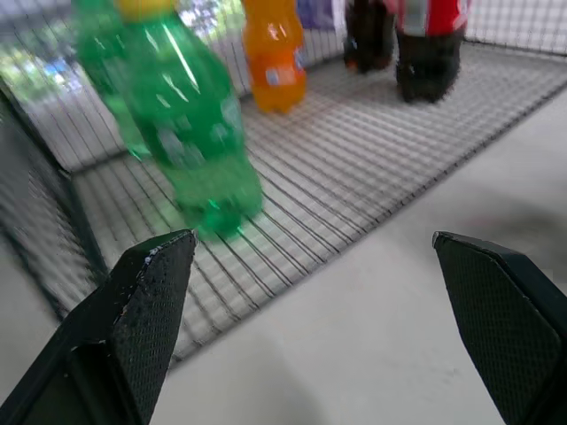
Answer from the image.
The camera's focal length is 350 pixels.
the depth at the point at x=463, y=294, in cm? 8.8
What is the depth value of the point at x=267, y=82, in cm? 36.0
In terms of distance to the camera, which is greater: the point at x=272, y=96 or the point at x=119, y=356? point at x=272, y=96
How distant is the point at x=191, y=208 from the point at x=298, y=78, in cm? 20.0
